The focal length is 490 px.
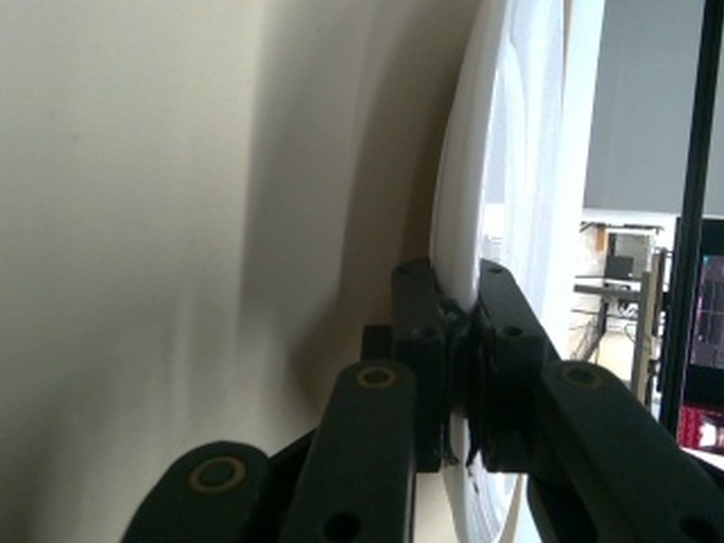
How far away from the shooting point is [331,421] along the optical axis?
0.203ft

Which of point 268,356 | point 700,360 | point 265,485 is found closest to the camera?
point 265,485

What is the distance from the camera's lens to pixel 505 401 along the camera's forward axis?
0.075 meters

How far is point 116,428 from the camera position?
0.242ft

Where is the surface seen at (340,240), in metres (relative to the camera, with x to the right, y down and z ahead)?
(-0.005, -0.007, 0.116)

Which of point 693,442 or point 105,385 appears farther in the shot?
point 693,442

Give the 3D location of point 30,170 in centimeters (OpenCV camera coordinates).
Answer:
(-3.9, -1.2, 6.1)

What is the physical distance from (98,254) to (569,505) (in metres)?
0.071

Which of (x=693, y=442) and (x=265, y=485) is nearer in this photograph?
(x=265, y=485)

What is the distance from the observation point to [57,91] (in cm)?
6.3

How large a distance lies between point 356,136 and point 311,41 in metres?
0.024

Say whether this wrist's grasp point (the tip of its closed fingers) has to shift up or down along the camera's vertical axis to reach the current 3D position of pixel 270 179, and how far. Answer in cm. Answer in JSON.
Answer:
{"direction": "up", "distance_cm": 2.4}

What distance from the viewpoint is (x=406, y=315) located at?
0.085 m

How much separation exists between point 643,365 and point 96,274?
1.519 metres

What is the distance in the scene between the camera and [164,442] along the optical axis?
0.081 meters

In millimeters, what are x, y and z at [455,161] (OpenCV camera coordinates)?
(18, -21, 94)

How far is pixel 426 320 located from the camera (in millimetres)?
83

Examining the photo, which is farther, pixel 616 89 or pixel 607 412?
pixel 616 89

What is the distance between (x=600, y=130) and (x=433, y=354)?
1.693m

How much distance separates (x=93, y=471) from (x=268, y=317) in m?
0.038

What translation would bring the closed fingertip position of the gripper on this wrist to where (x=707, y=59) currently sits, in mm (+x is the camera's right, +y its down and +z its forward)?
(686, -439, 828)

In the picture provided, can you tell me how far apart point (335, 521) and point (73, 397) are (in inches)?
1.63

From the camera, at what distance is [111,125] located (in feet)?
0.225

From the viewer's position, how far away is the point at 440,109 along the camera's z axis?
15.5cm

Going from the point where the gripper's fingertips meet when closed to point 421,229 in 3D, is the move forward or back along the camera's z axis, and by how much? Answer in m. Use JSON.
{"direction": "forward", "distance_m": 0.041}

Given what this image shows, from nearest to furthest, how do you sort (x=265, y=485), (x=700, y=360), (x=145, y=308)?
1. (x=265, y=485)
2. (x=145, y=308)
3. (x=700, y=360)

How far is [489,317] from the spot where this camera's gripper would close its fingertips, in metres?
0.030
